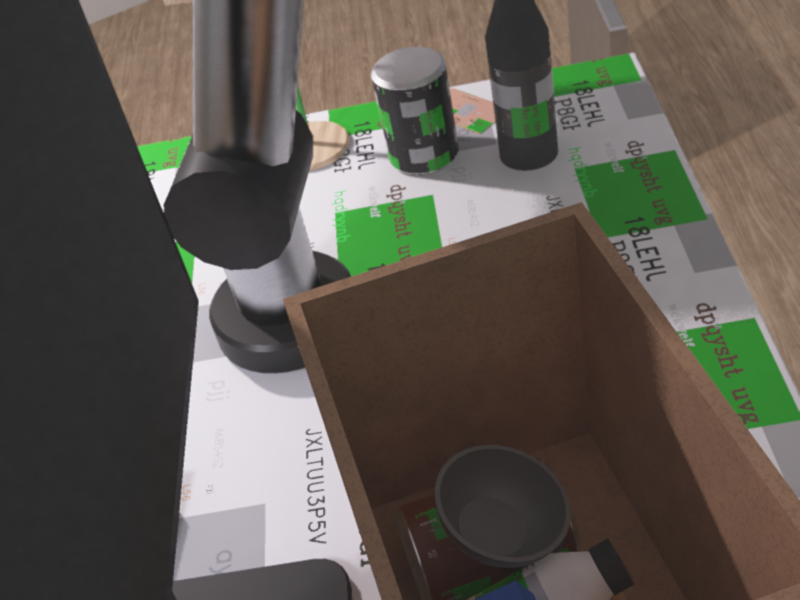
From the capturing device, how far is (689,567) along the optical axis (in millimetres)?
688

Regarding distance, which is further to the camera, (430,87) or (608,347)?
(430,87)

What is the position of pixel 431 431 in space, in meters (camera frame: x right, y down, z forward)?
(0.023, 0.094, 0.779)

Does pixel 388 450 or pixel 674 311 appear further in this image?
pixel 674 311

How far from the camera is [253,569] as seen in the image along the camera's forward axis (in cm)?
78.5

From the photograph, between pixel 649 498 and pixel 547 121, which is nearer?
pixel 649 498

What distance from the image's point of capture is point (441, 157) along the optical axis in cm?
110.0

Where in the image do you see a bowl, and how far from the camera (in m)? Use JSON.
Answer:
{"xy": [501, 506], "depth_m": 0.679}

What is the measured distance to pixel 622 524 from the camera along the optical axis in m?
0.77

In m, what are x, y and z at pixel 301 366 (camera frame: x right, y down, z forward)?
(-0.084, 0.057, 0.931)

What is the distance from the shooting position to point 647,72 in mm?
2416

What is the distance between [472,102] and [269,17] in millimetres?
491

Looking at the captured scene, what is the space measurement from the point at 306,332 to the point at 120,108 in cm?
19.0

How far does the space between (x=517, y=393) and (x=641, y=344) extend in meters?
0.16

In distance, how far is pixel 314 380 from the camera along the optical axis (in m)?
0.62

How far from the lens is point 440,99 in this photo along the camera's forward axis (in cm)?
106.1

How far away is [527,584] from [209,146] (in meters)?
0.40

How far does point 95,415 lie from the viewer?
548 millimetres
